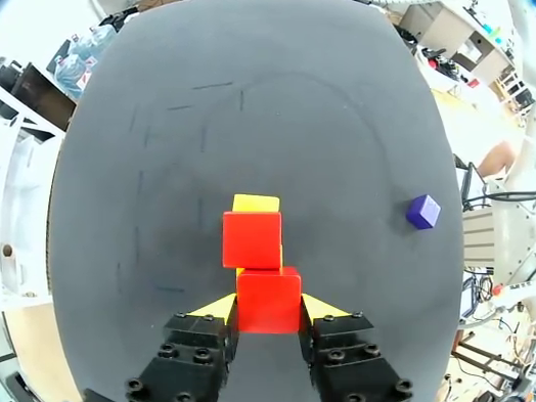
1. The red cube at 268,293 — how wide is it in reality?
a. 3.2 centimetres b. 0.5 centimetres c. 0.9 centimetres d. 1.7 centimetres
a
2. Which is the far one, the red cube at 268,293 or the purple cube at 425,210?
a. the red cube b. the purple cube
b
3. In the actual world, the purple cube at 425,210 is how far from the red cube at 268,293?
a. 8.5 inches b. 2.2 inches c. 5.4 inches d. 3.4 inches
a
